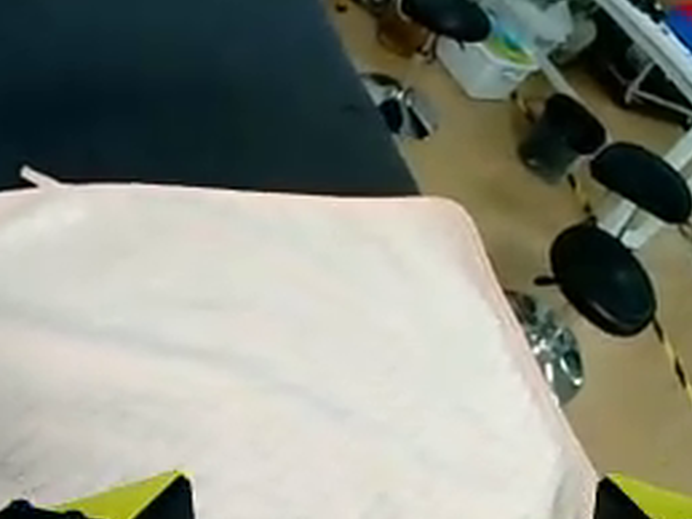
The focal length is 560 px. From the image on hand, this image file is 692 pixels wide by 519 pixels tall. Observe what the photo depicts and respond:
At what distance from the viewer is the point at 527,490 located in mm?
367

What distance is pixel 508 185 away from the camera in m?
1.85

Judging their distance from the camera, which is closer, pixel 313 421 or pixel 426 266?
pixel 313 421

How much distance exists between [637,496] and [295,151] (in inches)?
18.33

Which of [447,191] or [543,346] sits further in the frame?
[447,191]

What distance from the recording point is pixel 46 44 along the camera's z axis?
1.614 ft

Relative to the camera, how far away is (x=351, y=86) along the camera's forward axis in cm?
60.6

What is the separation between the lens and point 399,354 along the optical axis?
40.9 centimetres

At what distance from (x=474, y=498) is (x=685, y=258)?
218.6 cm

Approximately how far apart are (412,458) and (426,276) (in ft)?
0.52

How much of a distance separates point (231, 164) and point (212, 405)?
0.728 ft

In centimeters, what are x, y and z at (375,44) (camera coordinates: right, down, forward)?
(10.3, -84.8, 210.4)

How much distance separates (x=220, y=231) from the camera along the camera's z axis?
0.43m

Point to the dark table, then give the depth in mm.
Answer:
(70, 33), 513 mm

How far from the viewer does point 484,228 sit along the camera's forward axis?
66.09 inches

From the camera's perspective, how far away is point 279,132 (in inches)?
20.68

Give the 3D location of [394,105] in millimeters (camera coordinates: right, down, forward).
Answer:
(153, -511, 1817)

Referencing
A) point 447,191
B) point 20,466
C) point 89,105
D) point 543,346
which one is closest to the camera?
point 20,466

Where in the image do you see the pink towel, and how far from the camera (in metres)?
[92, 381], 0.323 metres
